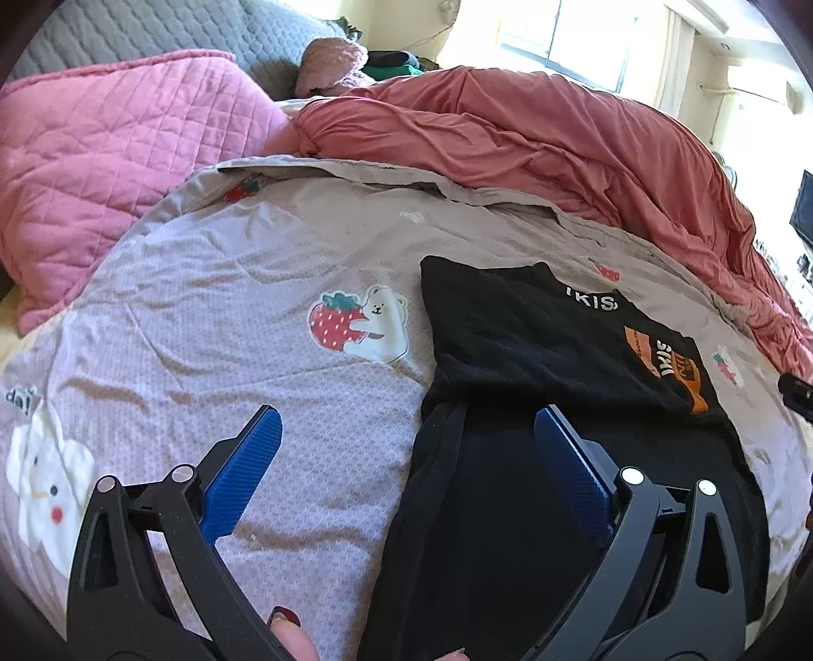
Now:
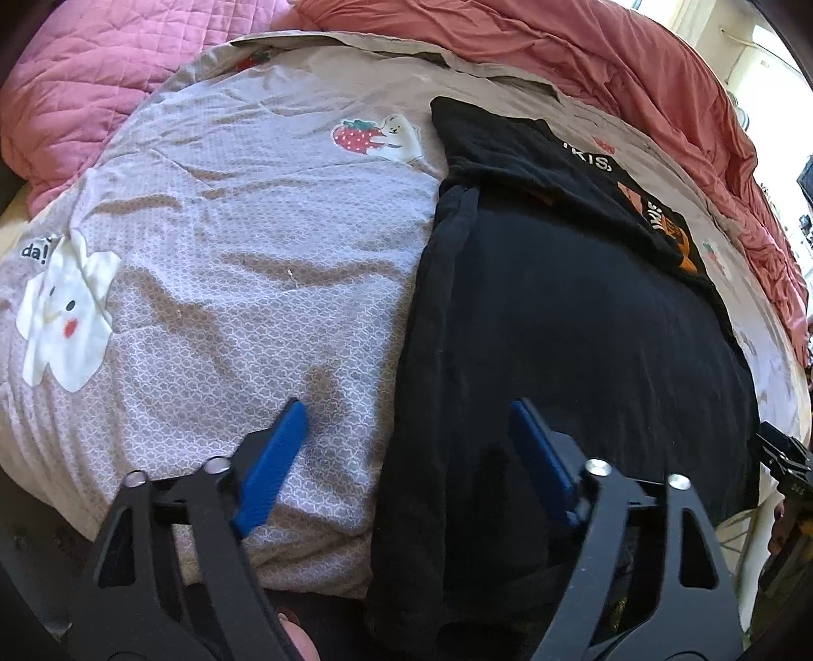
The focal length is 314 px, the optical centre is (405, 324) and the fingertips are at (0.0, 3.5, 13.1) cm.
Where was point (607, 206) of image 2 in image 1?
[614, 384]
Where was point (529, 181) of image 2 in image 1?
[523, 386]
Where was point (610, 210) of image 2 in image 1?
[617, 389]
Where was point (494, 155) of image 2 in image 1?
[485, 345]
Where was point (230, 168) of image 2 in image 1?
[199, 361]
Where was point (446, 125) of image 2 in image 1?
[434, 305]
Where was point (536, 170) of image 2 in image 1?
[533, 362]
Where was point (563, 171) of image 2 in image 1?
[565, 348]
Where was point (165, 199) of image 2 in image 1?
[133, 396]
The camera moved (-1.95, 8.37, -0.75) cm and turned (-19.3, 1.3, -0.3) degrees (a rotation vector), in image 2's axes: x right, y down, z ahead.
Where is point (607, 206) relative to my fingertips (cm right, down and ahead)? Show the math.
Match in image 1: (614, 384)
Lens distortion: too large to triangulate
Estimated depth ≈ 23.0 cm
Right of the camera ≈ 18.6 cm
Down from the camera ≈ -10.9 cm
Offset = (right, down, depth) - fingertips = (18.6, -10.9, 23.0) - (0.0, 3.5, 13.1) = (18.6, -14.4, 9.9) cm
Would closing now pinch that exact spot? no
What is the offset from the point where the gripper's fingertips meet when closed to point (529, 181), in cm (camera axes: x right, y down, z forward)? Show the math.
Match in image 1: (523, 386)
Lens distortion: too large to triangulate
Estimated depth ≈ 21.1 cm
Right of the camera ≈ 9.6 cm
Down from the camera ≈ -11.1 cm
Offset = (right, down, depth) - fingertips = (9.6, -11.1, 21.1) - (0.0, 3.5, 13.1) = (9.6, -14.6, 8.0) cm
Would closing now pinch that exact spot? no
